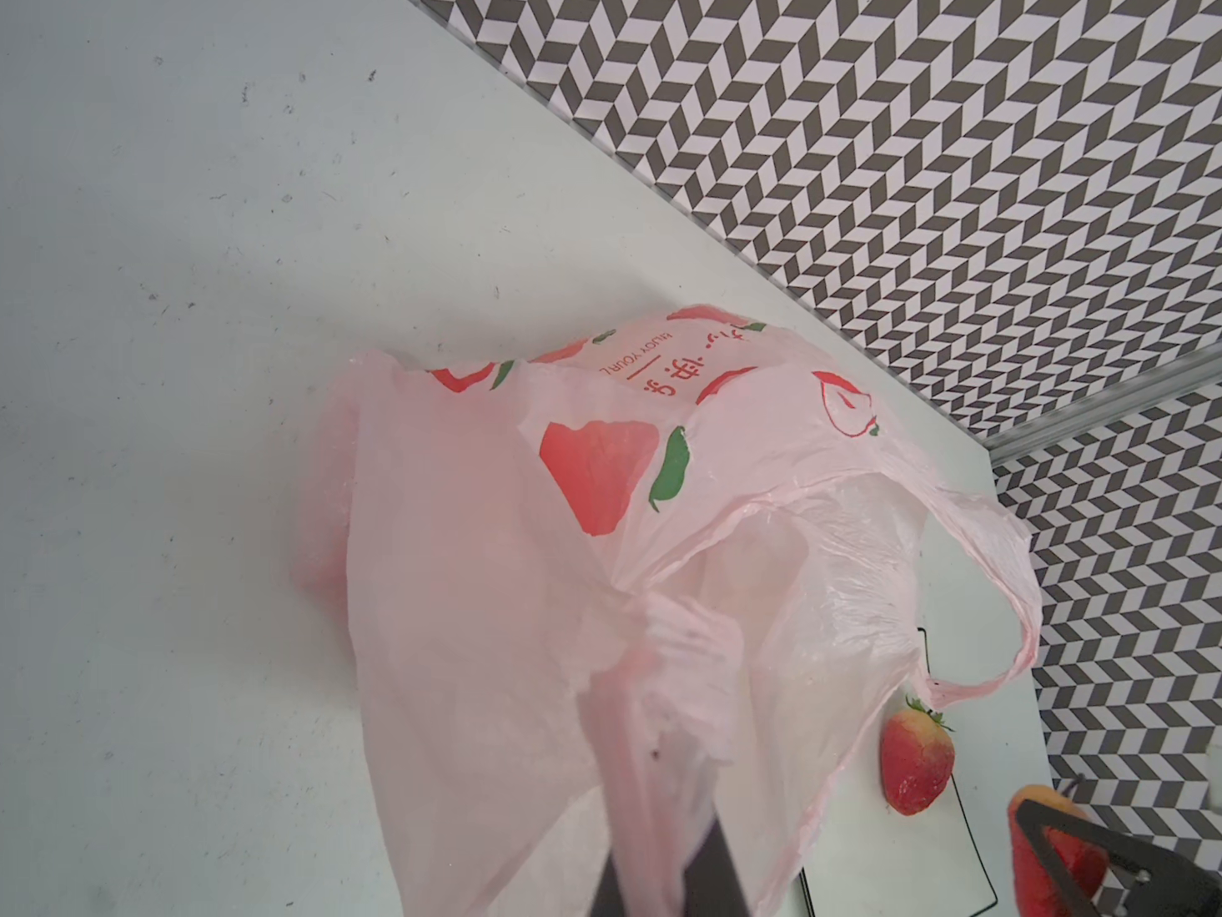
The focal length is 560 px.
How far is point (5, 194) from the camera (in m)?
0.261
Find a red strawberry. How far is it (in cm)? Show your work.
Location: (917, 744)
Edges: (880, 756), (954, 756)
Apparent span = 954 - 880 = 74 px
Real span ≈ 5.8 cm
Depth = focal length * real span / apparent span = 560 * 5.8 / 74 = 43.9 cm
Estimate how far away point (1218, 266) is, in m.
0.646
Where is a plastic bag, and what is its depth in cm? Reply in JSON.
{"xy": [661, 487], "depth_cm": 18.7}
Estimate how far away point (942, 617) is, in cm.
64.1
